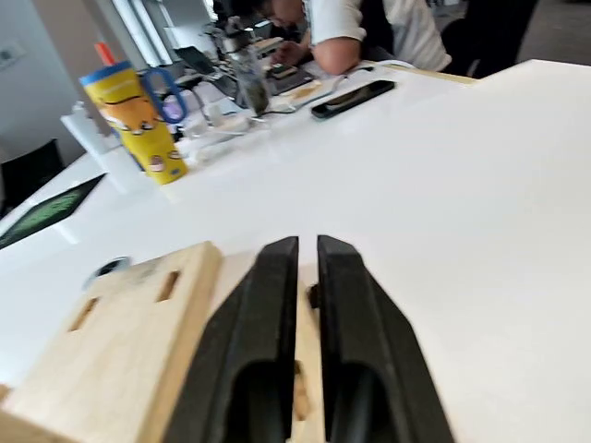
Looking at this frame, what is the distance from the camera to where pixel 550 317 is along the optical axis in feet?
0.491

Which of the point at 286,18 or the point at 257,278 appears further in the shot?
the point at 286,18

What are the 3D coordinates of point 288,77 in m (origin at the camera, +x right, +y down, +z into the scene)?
(-0.042, -0.544, 0.975)

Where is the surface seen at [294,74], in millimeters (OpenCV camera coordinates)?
(-24, -573, 1004)

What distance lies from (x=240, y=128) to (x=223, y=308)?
2.115ft

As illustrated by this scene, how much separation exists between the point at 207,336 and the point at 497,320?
16.3cm

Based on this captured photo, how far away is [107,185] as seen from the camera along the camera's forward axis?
2.325 ft

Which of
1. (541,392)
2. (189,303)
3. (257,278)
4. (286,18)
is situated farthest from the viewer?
(286,18)

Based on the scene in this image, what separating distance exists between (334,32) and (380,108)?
16.19 inches

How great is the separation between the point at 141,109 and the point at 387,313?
565 mm

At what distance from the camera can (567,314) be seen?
0.148 meters

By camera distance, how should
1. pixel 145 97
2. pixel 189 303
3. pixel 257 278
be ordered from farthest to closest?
1. pixel 145 97
2. pixel 189 303
3. pixel 257 278

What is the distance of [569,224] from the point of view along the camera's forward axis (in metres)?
0.188

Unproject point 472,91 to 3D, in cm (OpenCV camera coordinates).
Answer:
(24.3, -20.2, 39.8)

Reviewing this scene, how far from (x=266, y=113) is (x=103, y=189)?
1.440ft

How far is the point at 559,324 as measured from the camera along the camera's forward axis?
0.478 ft

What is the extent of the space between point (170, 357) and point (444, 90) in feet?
1.643

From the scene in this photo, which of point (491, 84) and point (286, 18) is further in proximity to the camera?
point (286, 18)

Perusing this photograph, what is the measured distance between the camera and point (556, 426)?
11.6 cm

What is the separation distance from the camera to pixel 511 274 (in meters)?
0.175

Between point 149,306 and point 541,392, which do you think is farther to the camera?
point 149,306

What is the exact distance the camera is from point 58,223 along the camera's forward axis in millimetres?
599

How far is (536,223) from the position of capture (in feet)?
0.649
